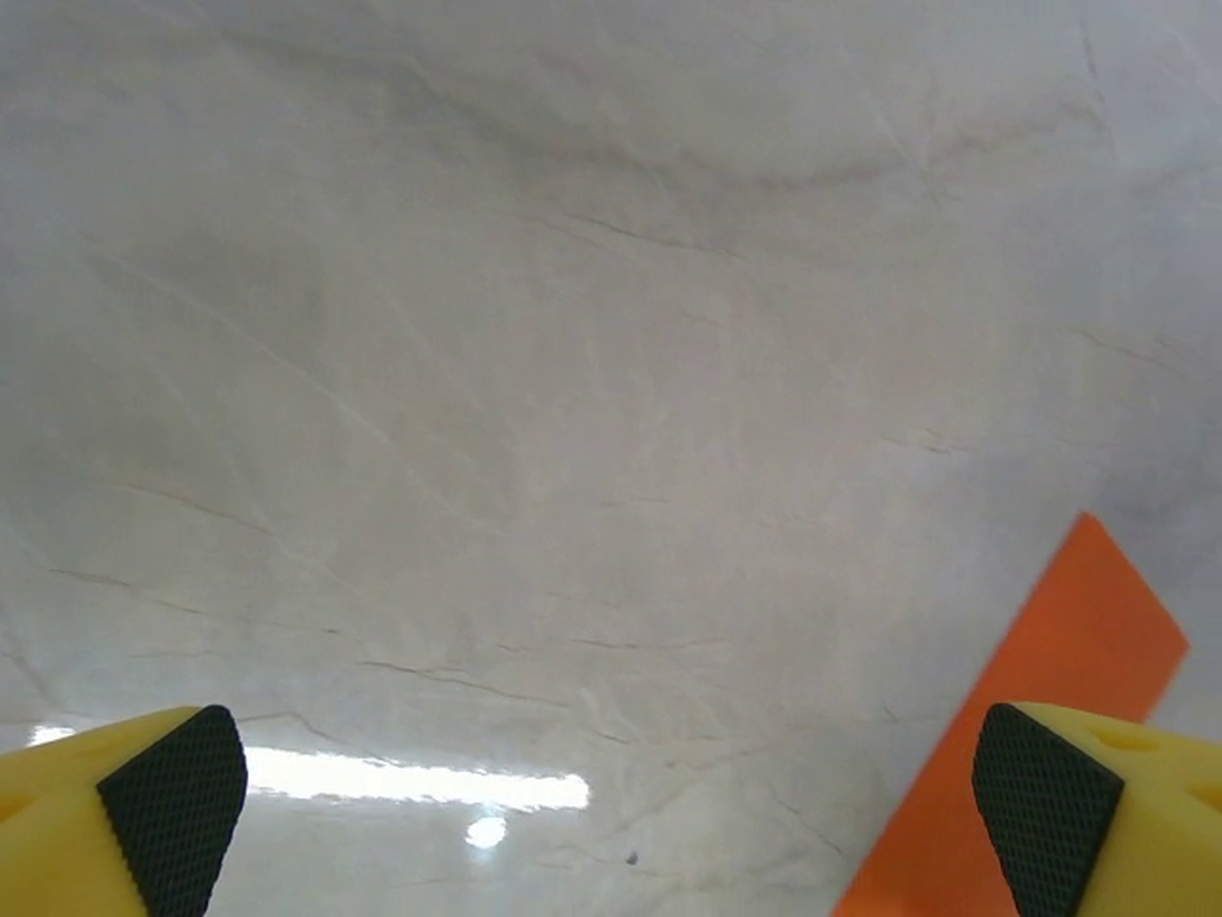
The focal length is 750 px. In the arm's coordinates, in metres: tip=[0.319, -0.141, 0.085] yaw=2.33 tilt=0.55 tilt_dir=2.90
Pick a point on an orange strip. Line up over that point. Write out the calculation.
Orange strip: pixel (1093, 644)
Where the gripper would land: (451, 587)
Error right in the picture ≈ 0.224 m
Error up in the picture ≈ -0.058 m
Picture right, in the arm's axes = (cos(yaw), sin(yaw)) = (cos(2.33), sin(2.33)) = (-0.688, 0.725)
Picture up, in the arm's axes = (-sin(yaw), cos(yaw)) = (-0.725, -0.688)
Move = error right × picture right + error up × picture up = 0.224 × (-0.688, 0.725) + (-0.058) × (-0.725, -0.688) = (-0.112, 0.202) m
Goal = tip + move = (0.319, -0.141) + (-0.112, 0.202) = (0.207, 0.061) m
Length of the move = √((-0.112)² + 0.202²) = 0.231 m
Already lined up (within 0.02 m)? 0.231 ≥ 0.02, so no
